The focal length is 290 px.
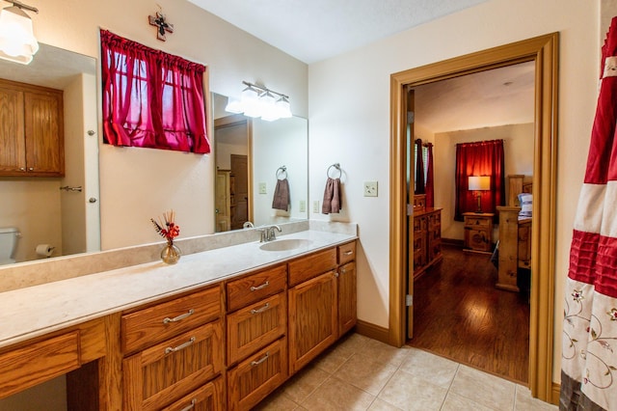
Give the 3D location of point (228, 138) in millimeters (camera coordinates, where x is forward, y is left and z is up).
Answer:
(2045, 569, 474)

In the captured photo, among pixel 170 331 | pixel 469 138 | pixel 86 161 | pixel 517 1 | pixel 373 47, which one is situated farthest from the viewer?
pixel 469 138

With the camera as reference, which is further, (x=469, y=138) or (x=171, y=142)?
(x=469, y=138)

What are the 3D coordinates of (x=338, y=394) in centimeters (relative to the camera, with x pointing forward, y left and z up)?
(175, -18, -114)

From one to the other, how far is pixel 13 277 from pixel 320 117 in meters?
2.22

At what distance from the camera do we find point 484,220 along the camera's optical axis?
5121 millimetres

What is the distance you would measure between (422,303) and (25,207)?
10.5 feet

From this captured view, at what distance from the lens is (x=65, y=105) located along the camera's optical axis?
52.8 inches

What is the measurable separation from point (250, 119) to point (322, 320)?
1567 millimetres

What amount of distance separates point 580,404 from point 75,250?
238cm

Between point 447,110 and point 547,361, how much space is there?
3.52 meters

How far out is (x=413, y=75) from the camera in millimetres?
2080

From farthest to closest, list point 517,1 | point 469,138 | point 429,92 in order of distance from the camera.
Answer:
point 469,138 → point 429,92 → point 517,1

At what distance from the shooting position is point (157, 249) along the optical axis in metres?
1.62

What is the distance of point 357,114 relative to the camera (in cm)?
238

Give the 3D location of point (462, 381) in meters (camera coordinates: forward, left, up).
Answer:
(1.85, -0.98, -1.12)

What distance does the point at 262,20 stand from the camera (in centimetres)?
198

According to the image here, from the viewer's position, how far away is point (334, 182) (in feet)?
8.04

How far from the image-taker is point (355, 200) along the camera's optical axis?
2414mm

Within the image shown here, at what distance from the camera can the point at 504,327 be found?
2539 mm

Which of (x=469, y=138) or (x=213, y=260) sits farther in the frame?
(x=469, y=138)

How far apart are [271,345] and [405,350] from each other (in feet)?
3.77
